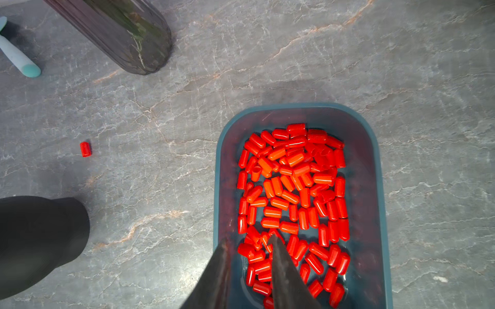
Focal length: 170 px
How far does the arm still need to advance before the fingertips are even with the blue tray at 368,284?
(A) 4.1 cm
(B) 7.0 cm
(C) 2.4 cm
A

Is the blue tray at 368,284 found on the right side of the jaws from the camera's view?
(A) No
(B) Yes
B

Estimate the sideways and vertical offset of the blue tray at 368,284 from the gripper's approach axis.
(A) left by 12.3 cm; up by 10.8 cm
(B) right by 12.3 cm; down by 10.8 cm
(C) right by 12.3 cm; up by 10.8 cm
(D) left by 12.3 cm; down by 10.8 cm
B

